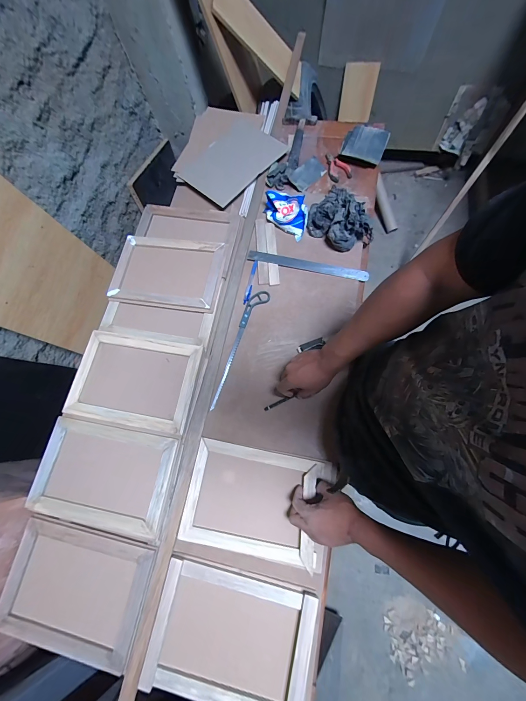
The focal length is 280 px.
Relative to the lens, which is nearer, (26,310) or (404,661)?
(26,310)

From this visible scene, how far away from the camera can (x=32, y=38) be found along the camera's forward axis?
68.7 centimetres

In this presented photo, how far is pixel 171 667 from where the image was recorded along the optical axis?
1.687 feet

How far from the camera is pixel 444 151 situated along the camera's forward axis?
1594mm

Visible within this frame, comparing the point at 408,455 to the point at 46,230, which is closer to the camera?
the point at 408,455

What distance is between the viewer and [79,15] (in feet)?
2.531

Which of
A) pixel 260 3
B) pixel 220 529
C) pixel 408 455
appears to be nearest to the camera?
pixel 408 455

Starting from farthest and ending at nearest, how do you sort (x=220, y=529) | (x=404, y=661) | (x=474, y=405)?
(x=404, y=661), (x=220, y=529), (x=474, y=405)

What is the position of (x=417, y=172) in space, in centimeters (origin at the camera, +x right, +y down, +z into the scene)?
(97.0, -111.9, 172.9)

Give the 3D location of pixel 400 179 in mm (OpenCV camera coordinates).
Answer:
(857, -1070, 1720)

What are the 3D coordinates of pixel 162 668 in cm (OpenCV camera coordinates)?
(-18.7, 59.3, 51.4)

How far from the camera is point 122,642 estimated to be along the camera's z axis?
1.749ft

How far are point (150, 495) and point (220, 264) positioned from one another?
581 mm

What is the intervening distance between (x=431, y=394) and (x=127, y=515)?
62.3cm

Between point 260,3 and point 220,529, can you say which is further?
point 260,3

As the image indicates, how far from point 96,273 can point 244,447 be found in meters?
0.774

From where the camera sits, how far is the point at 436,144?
5.214 feet

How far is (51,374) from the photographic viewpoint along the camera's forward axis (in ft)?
2.610

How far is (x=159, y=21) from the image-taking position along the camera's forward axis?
852 mm

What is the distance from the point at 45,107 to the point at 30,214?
308 mm

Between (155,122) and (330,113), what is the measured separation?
921mm

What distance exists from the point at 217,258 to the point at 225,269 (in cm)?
3.7

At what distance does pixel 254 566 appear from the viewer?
22.05 inches
